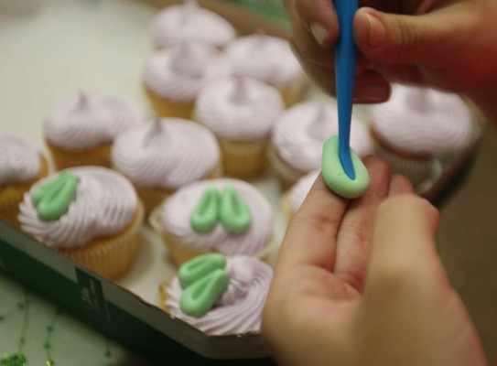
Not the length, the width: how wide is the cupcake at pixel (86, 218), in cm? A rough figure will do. 6 cm
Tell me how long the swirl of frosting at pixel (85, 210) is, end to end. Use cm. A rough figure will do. 6 cm
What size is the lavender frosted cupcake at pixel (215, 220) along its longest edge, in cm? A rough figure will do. 7 cm
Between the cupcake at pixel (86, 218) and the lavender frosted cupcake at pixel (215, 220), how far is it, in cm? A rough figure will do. 7 cm
